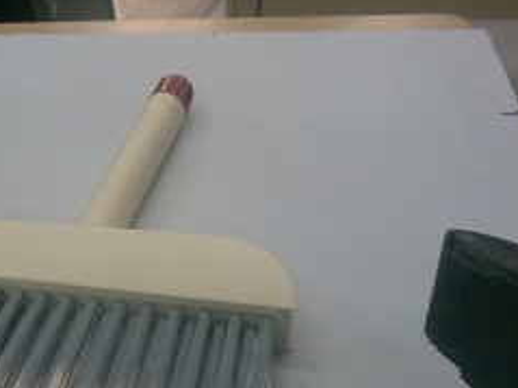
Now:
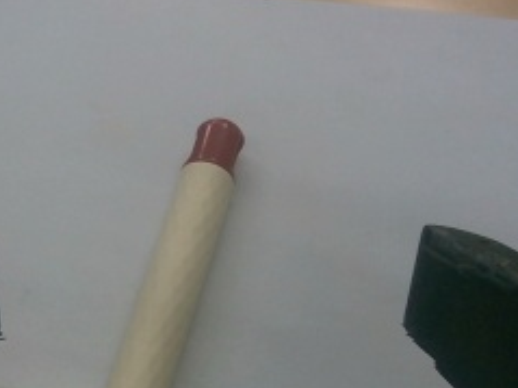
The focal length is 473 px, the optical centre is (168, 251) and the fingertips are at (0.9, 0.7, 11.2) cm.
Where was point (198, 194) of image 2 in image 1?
[157, 113]
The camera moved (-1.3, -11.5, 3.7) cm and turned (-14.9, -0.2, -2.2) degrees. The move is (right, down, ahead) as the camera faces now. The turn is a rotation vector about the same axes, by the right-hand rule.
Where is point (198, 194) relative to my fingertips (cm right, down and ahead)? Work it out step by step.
Same point in image 1: (157, 113)
Lens distortion: small
Corrected for the turn = (157, 113) rotated by (14.9, 0.2, 2.2) degrees = (166, -35)
Disparity in y = -35 - 194 = -229 px
Pixels from centre = -35 - 251 = -286 px
Depth = (focal length · move down - pixels from centre · move ahead) / disparity = (473 · (-11.5) - (-286) · 3.7) / (-229) = (-5439.5 - (-1058.2)) / (-229) = -4381.3 / (-229) = 19.1 cm
Right of the camera = (x - centre x) · depth / focal length = (198 - 168) · 19.1 / 473 = 1.2 cm
Down from the camera = (y - centre y) · depth / focal length = (194 - 251) · 19.1 / 473 = -2.3 cm
Offset = (right, down, depth) - fingertips = (1.2, -2.3, 19.1) - (0.9, 0.7, 11.2) = (0.3, -3.0, 7.9) cm
Would the fingertips close on that exact spot? no
